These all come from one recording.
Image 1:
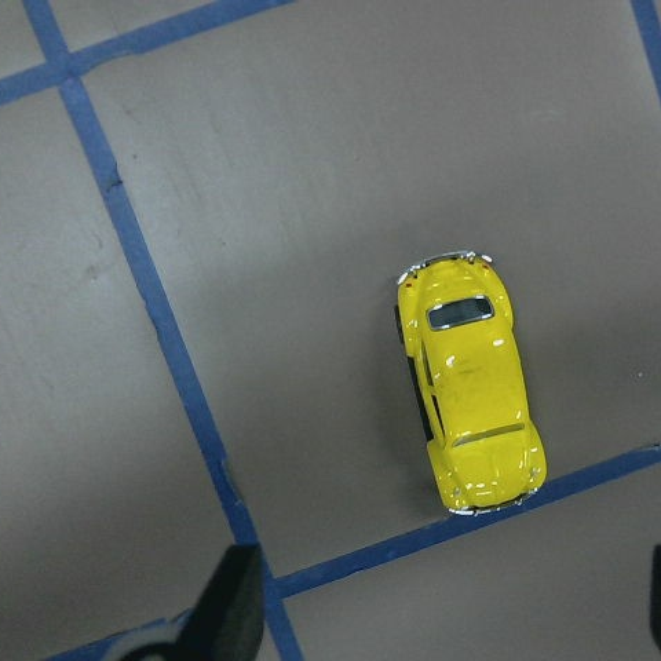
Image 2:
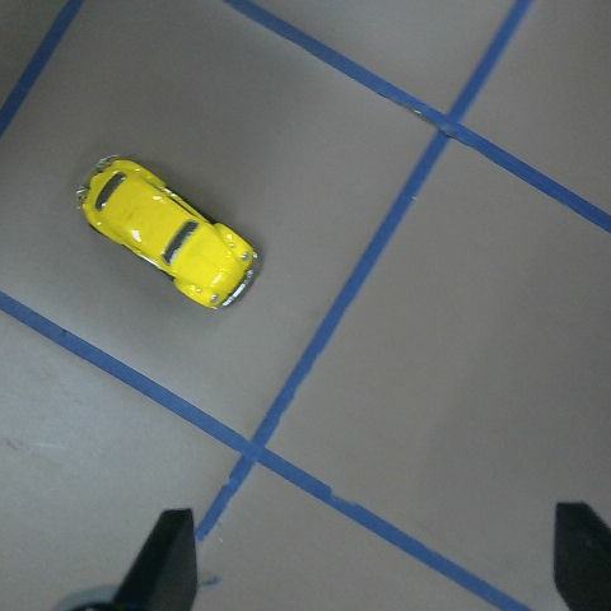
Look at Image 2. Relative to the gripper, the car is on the left.
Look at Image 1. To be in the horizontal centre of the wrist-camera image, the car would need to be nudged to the left.
